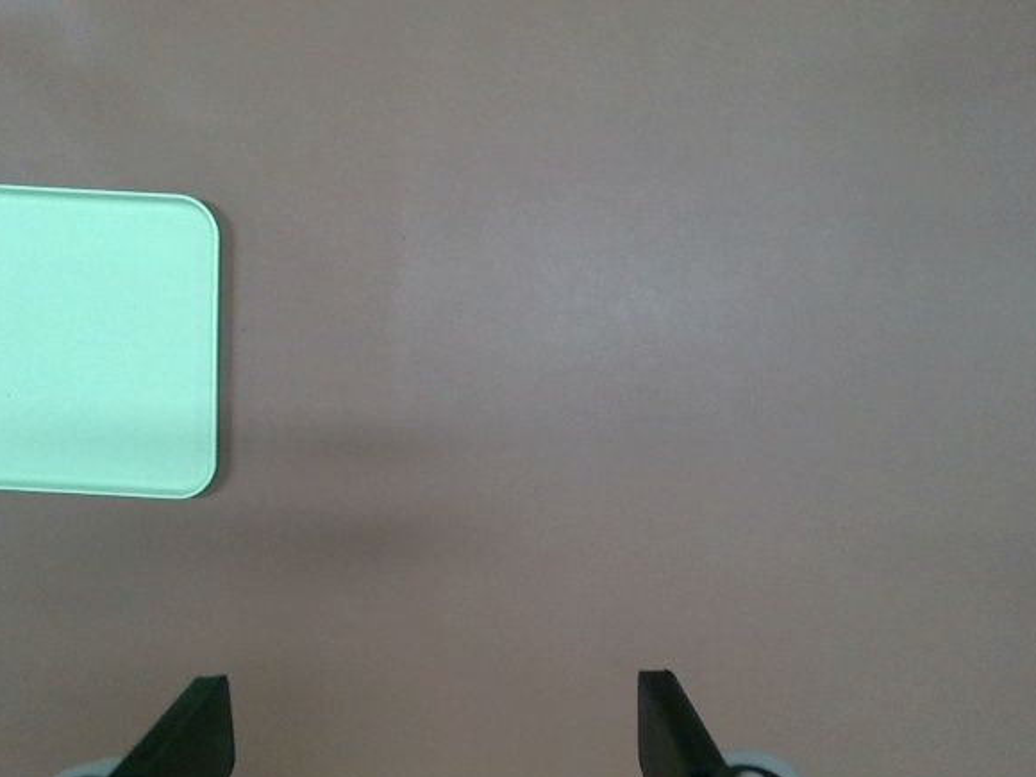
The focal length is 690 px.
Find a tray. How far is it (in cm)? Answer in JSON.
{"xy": [61, 308], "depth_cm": 60.5}
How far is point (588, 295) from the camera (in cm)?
60.4
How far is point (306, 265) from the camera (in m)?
0.602
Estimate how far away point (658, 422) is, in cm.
61.7
